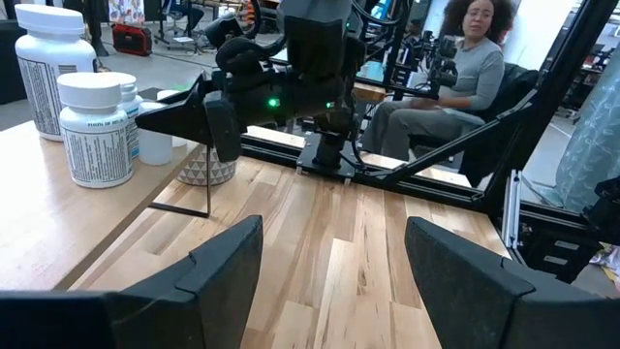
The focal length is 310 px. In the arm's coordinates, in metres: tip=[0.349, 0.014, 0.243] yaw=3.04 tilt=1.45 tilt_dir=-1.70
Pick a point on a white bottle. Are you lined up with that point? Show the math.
White bottle: pixel (93, 119)
Spot straight below the gripper: below the image
Error right in the image: about -0.187 m
Error up in the image: about 0.163 m
Image right, in the arm's axes = (cos(yaw), sin(yaw)) = (cos(3.04), sin(3.04)) = (-0.995, 0.101)
Image up, in the arm's axes = (-sin(yaw), cos(yaw)) = (-0.101, -0.995)
Move = error right * image right + error up * image up = -0.187 * (-0.995, 0.101) + 0.163 * (-0.101, -0.995) = (0.170, -0.181) m
Target = tip + move = (0.349, 0.014) + (0.170, -0.181) = (0.519, -0.167) m
Distance to move = sqrt(0.170^2 + (-0.181)^2) = 0.248 m
Lined up (within 0.02 m)? 0.248 >= 0.02, so no
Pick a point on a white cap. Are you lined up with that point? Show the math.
White cap: pixel (89, 90)
Spot straight below the gripper: below the image
Error right in the image: about -0.189 m
Error up in the image: about 0.165 m
Image right, in the arm's axes = (cos(yaw), sin(yaw)) = (cos(3.04), sin(3.04)) = (-0.995, 0.101)
Image up, in the arm's axes = (-sin(yaw), cos(yaw)) = (-0.101, -0.995)
Move = error right * image right + error up * image up = -0.189 * (-0.995, 0.101) + 0.165 * (-0.101, -0.995) = (0.171, -0.183) m
Target = tip + move = (0.349, 0.014) + (0.171, -0.183) = (0.520, -0.169) m
Distance to move = sqrt(0.171^2 + (-0.183)^2) = 0.250 m
Lined up (within 0.02 m)? 0.250 >= 0.02, so no
